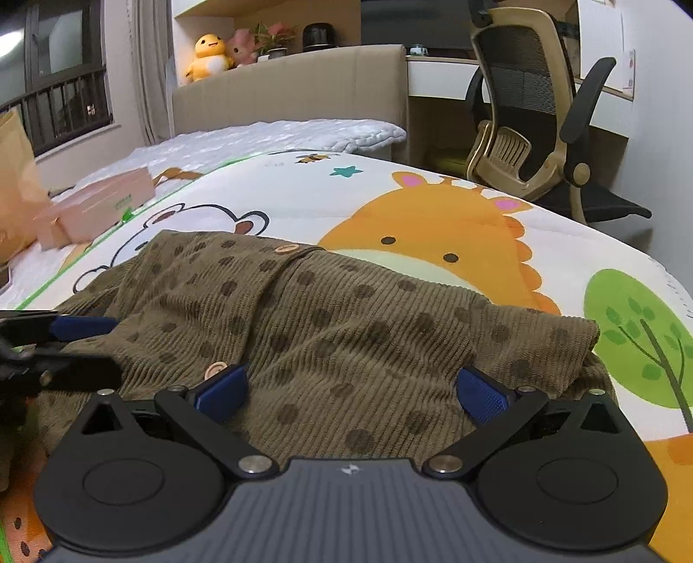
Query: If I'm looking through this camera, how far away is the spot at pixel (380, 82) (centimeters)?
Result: around 104.7 centimeters
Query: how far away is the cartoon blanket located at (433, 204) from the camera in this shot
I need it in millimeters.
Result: around 334 millimeters
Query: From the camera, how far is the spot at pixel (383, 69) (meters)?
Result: around 1.013 meters
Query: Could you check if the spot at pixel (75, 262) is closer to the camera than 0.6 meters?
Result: yes
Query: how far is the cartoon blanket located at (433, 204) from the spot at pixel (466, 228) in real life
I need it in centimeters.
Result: around 5.6 centimeters
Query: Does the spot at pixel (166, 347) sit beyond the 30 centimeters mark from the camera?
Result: no
